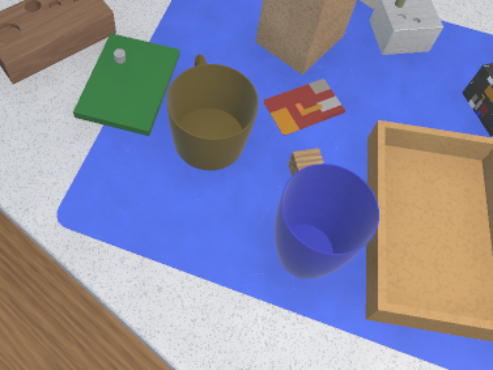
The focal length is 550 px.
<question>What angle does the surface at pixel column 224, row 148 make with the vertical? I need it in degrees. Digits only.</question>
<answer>4</answer>
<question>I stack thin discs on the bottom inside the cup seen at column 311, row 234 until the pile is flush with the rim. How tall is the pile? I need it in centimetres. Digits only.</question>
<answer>11.0</answer>
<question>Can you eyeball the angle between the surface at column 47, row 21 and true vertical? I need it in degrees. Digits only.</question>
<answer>90</answer>
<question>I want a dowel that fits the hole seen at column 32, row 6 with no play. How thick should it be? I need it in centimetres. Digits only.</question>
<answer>2.0</answer>
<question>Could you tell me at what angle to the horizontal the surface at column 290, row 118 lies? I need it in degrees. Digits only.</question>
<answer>0</answer>
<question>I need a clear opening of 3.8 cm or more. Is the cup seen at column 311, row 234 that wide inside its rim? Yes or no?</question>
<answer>Yes.</answer>
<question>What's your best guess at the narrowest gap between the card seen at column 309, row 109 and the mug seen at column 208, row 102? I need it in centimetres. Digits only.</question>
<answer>4.0</answer>
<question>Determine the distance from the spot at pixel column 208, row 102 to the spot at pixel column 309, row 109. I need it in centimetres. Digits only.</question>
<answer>12.2</answer>
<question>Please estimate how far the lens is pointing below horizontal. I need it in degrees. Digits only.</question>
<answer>63</answer>
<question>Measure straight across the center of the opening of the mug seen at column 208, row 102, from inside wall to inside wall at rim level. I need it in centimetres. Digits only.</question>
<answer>9.2</answer>
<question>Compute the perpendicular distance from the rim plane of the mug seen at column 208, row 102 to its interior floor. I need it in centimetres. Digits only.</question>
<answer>7.4</answer>
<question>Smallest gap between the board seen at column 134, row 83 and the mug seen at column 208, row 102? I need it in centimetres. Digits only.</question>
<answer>2.5</answer>
